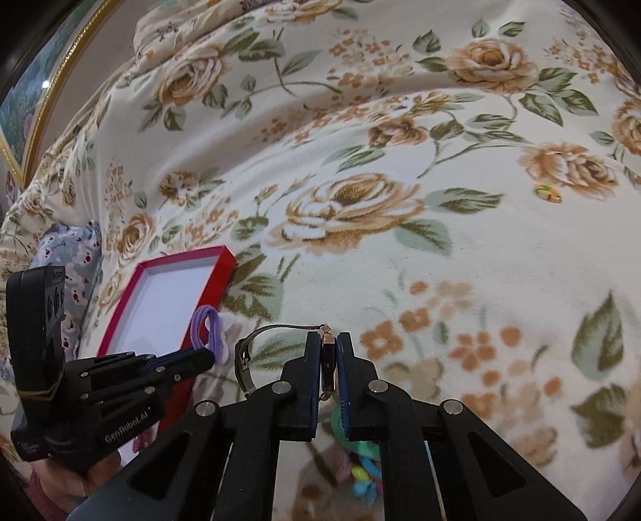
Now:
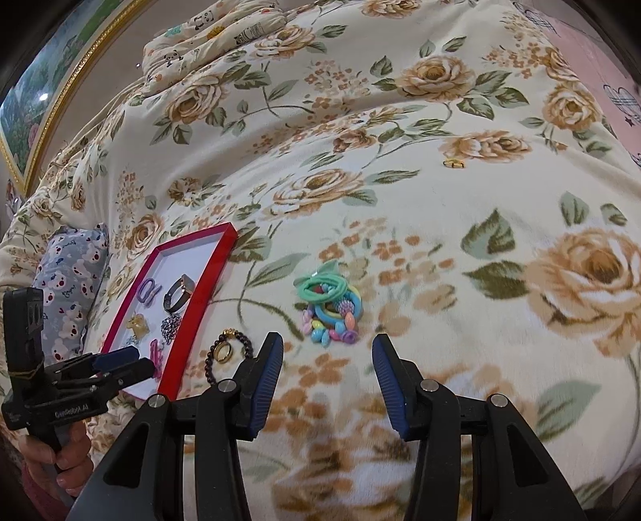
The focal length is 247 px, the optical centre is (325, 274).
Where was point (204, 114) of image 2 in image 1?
[200, 93]
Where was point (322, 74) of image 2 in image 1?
[352, 45]
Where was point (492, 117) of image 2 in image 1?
[560, 123]
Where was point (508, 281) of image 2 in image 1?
[610, 419]
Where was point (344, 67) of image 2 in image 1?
[380, 39]
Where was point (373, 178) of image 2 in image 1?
[438, 200]
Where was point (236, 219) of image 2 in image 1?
[234, 237]
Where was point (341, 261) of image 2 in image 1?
[398, 359]
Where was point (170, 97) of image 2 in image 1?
[160, 75]
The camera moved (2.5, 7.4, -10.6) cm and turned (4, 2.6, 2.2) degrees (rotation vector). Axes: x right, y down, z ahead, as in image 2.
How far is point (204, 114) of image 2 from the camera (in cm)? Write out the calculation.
In image 1: (200, 93)
Lens distortion: too large to triangulate
Depth by eye ~ 45.6 cm
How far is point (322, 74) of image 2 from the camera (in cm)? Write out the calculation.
In image 1: (352, 45)
Lens distortion: too large to triangulate
Depth by eye ~ 42.2 cm
